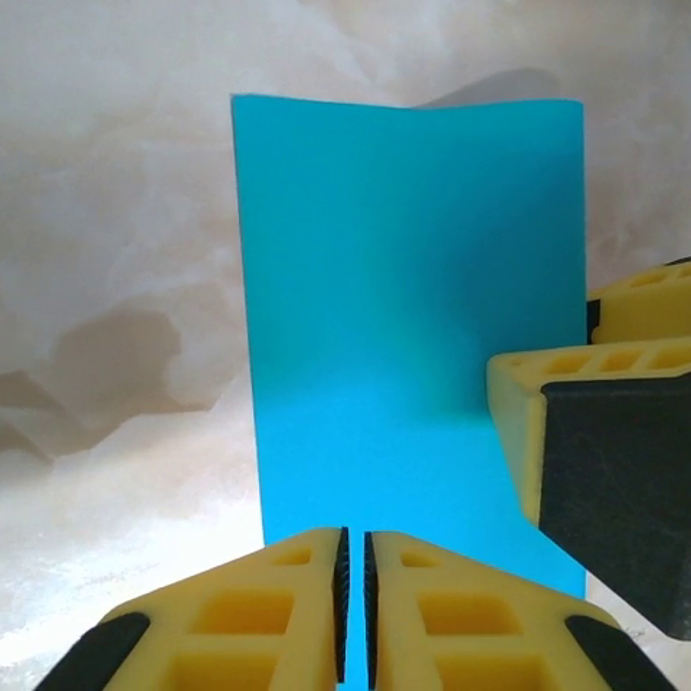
fingertip distance (the paper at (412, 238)): 8.4 cm
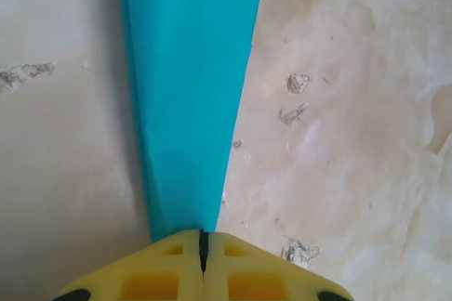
fingertip distance (the small scuff at (11, 78)): 6.1 cm
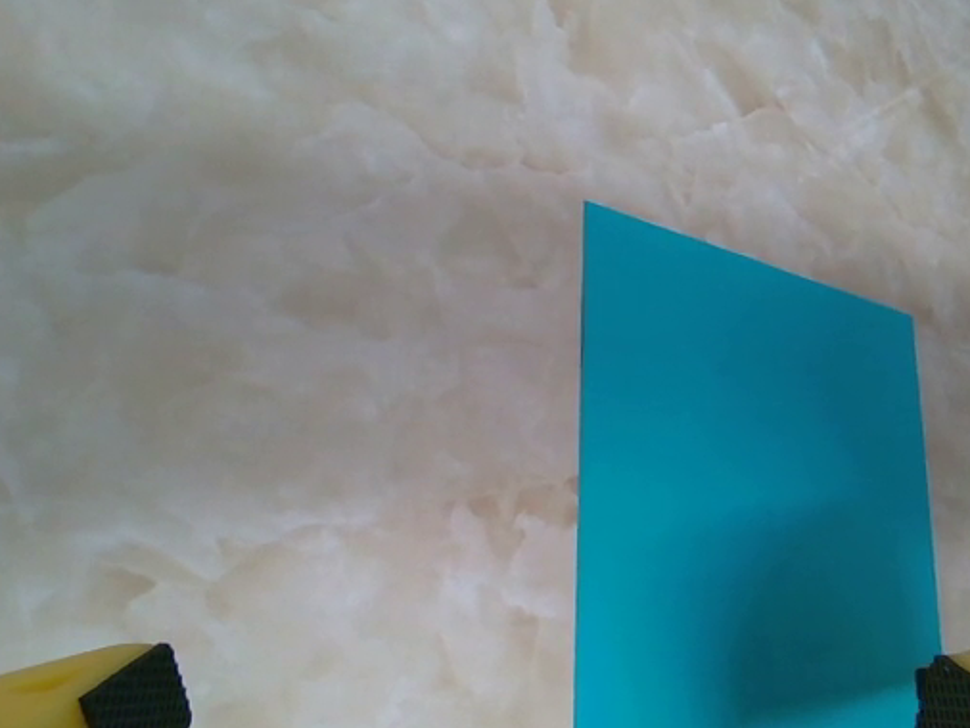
fingertip distance (the paper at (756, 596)): 20.4 cm
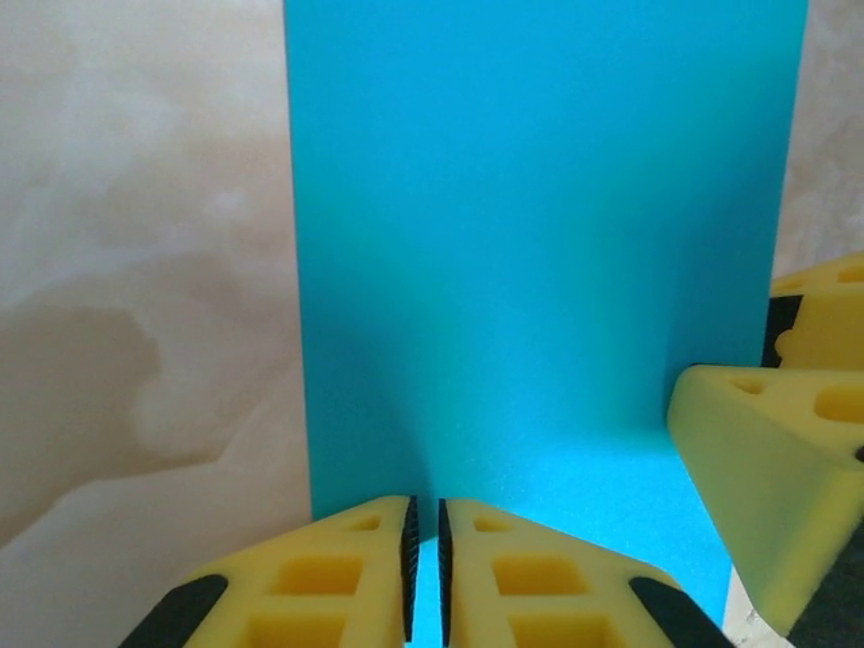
fingertip distance (the teal sheet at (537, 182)): 6.1 cm
